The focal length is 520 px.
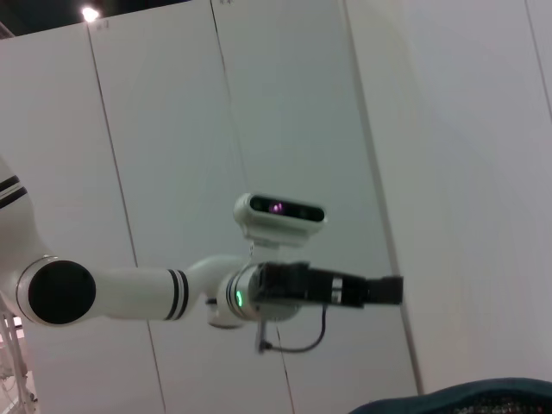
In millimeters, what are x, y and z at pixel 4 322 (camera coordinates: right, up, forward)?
(-1128, -463, 2148)

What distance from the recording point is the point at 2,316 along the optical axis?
2.145m

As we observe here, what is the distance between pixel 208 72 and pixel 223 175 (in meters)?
0.293

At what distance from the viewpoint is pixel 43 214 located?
1.427 metres

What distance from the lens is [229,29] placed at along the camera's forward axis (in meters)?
1.477

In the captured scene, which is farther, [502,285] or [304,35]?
[304,35]

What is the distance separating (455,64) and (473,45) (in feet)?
0.203

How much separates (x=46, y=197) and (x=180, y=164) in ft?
1.220

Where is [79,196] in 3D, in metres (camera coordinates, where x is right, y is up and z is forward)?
(-0.551, 0.034, 1.435)

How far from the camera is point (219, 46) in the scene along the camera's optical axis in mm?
1474

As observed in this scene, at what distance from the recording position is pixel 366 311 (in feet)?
4.653

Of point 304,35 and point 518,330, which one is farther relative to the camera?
point 304,35

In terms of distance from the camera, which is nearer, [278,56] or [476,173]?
[476,173]

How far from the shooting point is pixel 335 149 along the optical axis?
1.449 metres

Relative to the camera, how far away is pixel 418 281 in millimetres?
1231

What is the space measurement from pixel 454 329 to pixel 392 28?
2.105 ft

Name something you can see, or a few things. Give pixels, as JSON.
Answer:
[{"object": "ceiling lamp", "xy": [89, 14]}]

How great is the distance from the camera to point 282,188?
1447mm
